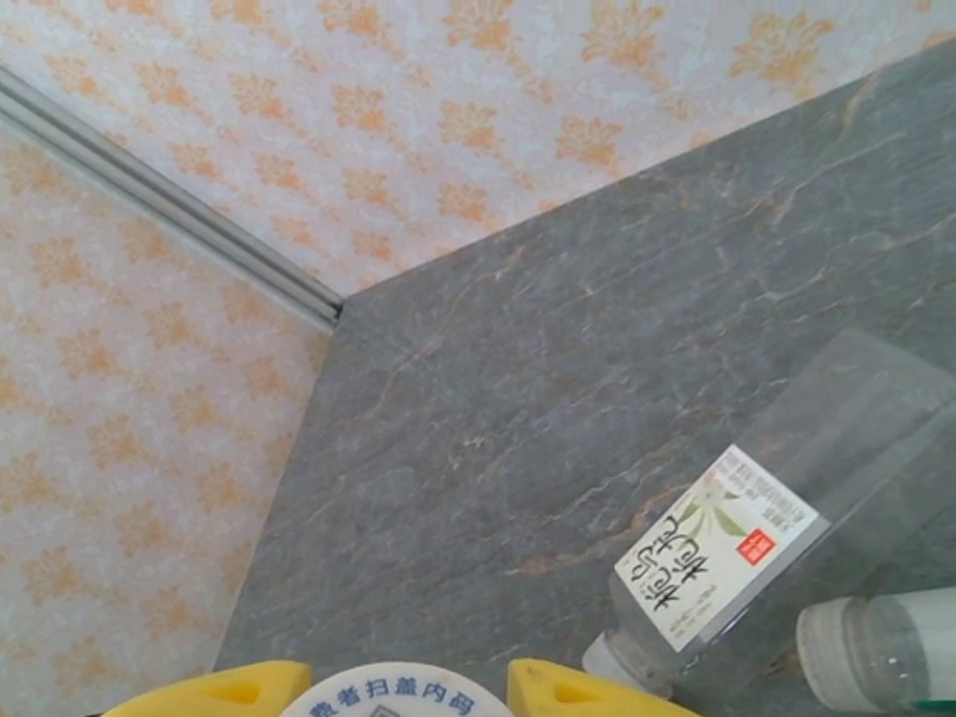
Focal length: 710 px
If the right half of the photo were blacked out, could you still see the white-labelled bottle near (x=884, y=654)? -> no
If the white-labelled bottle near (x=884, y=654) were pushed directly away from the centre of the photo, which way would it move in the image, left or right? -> right
